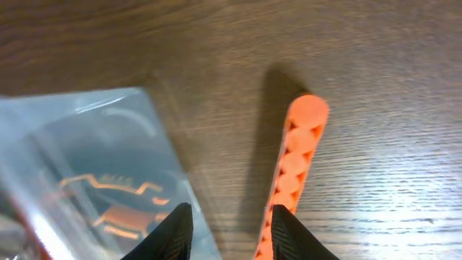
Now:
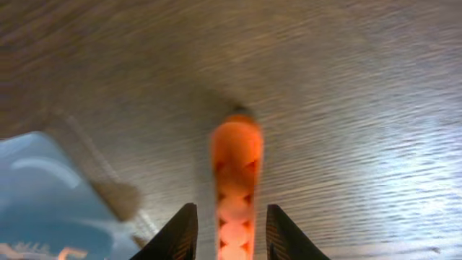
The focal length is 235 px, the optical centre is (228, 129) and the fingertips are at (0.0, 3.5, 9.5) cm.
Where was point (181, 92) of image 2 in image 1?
[262, 72]
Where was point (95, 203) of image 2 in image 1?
[169, 151]
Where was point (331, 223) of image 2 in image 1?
[354, 191]
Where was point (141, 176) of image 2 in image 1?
[212, 135]
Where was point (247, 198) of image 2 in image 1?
[306, 154]
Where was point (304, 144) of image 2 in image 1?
[347, 124]
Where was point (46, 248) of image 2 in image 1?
[130, 180]
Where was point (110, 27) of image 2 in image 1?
[220, 15]
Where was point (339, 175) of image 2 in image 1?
[368, 152]
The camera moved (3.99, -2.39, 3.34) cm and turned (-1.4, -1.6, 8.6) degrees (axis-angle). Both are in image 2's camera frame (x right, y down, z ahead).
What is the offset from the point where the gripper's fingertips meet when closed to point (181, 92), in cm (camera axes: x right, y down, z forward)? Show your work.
Same point in image 1: (262, 72)
Lens distortion: small
Without the rotation = (262, 72) rotated by (1.4, 1.6, -8.6) degrees = (259, 61)
Shift in x = 259 - 181 = 78 px
Pixels from centre = 259 - 228 = 31 px
Depth = (focal length * move right - pixels from centre * move ahead) / shift = (235 * 3.99 - 31 * 3.34) / 78 = (937.65 - 103.54) / 78 = 834.11 / 78 = 10.7 cm
Right of the camera = (x - centre x) * depth / focal length = (181 - 228) * 10.7 / 235 = -2.1 cm
Down from the camera = (y - centre y) * depth / focal length = (92 - 129) * 10.7 / 235 = -1.7 cm
Offset = (right, down, depth) - fingertips = (-2.1, -1.7, 10.7) - (0.0, 3.5, 9.5) = (-2.1, -5.2, 1.2) cm
Between the fingers? no
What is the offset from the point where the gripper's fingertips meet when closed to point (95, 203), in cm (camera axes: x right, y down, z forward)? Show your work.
Same point in image 1: (169, 151)
Lens distortion: small
Without the rotation = (169, 151) rotated by (1.4, 1.6, -8.6) degrees = (180, 153)
Shift in x = 180 - 95 = 85 px
Pixels from centre = 180 - 228 = -48 px
Depth = (focal length * move right - pixels from centre * move ahead) / shift = (235 * 3.99 - (-48) * 3.34) / 85 = (937.65 - (-160.32)) / 85 = 1097.97 / 85 = 12.9 cm
Right of the camera = (x - centre x) * depth / focal length = (95 - 228) * 12.9 / 235 = -7.3 cm
Down from the camera = (y - centre y) * depth / focal length = (203 - 129) * 12.9 / 235 = 4.1 cm
Offset = (right, down, depth) - fingertips = (-7.3, 4.1, 12.9) - (0.0, 3.5, 9.5) = (-7.3, 0.6, 3.4) cm
Between the fingers? no
